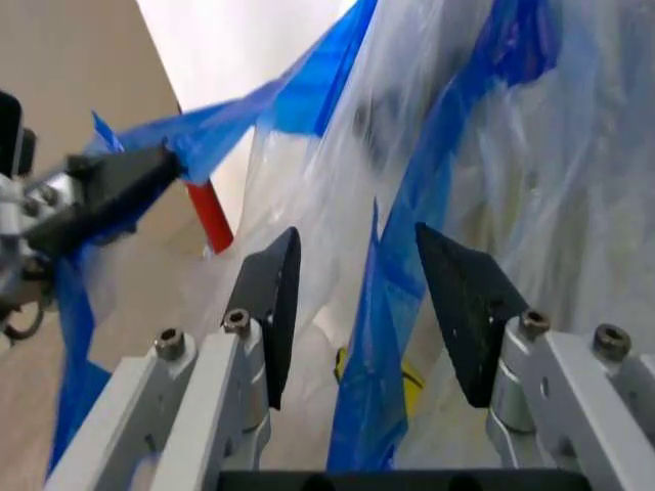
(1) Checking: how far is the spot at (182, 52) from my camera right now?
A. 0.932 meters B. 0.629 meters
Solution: B.
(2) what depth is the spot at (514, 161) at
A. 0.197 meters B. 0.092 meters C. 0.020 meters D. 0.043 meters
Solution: A.
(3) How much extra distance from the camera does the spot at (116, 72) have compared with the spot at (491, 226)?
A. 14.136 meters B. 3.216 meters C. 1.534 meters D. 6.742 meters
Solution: C.
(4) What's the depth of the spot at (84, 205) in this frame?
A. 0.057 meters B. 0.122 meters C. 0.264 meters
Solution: B.
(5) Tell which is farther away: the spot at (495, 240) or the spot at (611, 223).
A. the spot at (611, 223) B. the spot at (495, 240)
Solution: B.
